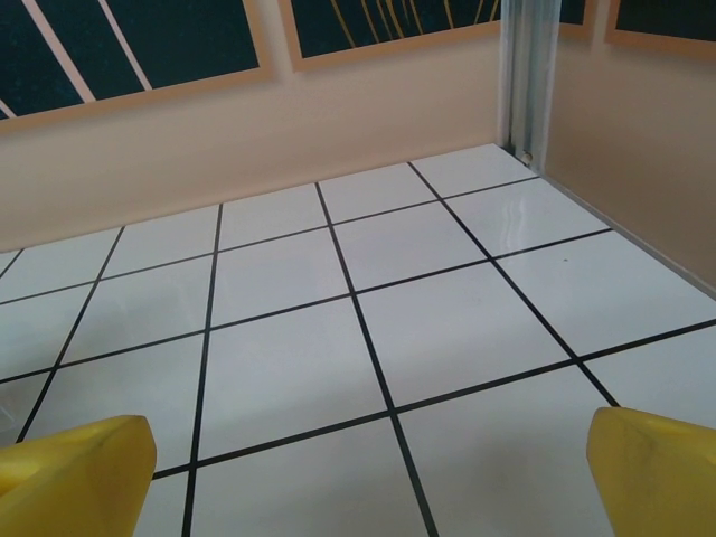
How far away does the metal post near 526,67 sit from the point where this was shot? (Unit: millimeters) About 457 mm.
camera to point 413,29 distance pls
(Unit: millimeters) Roughly 443 mm from the viewpoint.
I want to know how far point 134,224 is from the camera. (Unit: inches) That's 18.9 in.
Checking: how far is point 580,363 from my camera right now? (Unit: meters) 0.230 m from the camera.
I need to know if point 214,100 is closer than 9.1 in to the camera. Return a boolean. False
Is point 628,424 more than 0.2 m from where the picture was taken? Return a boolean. False
